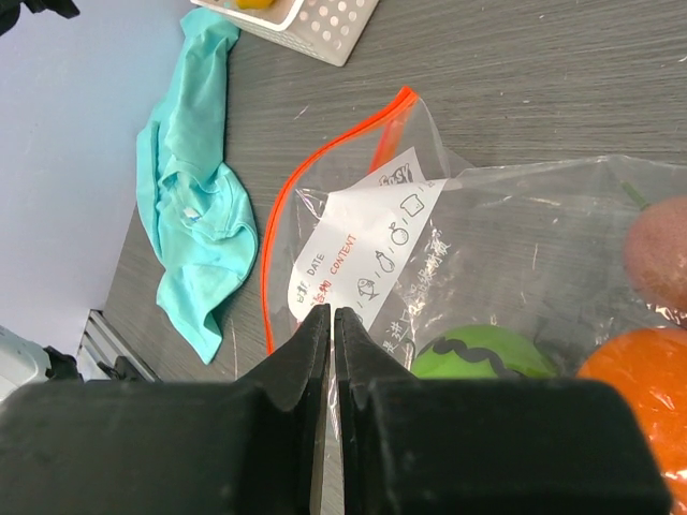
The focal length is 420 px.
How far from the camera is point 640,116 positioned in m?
0.242

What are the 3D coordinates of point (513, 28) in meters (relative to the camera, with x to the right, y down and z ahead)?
(0.131, -0.174, 0.310)

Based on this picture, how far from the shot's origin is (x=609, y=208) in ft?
0.797

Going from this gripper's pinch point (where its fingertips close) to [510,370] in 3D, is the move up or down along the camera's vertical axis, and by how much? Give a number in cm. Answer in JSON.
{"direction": "down", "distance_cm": 3.3}

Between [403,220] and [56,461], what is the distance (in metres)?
0.199

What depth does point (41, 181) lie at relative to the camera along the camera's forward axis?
726 mm

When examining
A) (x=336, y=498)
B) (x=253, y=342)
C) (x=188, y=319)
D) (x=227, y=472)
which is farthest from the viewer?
(x=188, y=319)

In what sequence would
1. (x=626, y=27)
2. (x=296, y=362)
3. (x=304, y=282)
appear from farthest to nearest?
(x=626, y=27) → (x=304, y=282) → (x=296, y=362)

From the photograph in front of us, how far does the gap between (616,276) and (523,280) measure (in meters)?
0.051

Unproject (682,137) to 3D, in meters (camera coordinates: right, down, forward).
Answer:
(0.186, -0.067, 0.226)

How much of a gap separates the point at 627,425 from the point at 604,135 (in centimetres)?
27.5

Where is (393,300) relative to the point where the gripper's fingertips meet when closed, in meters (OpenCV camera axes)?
(0.031, 0.002, 0.072)

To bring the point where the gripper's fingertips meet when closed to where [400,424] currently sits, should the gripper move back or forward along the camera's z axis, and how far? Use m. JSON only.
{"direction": "back", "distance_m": 0.114}

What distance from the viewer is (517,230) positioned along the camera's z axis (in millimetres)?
277

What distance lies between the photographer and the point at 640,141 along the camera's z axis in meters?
0.239

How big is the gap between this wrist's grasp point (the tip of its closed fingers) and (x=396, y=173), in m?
0.127

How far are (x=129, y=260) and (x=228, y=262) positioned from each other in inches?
13.66

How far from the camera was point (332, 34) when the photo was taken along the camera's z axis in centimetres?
40.7

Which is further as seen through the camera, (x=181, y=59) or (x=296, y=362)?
(x=181, y=59)

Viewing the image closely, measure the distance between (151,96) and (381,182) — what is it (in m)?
0.745

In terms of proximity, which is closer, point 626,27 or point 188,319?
point 626,27

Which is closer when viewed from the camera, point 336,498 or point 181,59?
point 336,498

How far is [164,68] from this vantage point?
0.820 metres

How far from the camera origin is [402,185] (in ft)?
0.737

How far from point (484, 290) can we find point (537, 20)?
197mm

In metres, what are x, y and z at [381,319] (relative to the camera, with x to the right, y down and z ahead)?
(0.023, 0.029, 0.218)

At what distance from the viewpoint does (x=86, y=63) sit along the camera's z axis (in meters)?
0.734
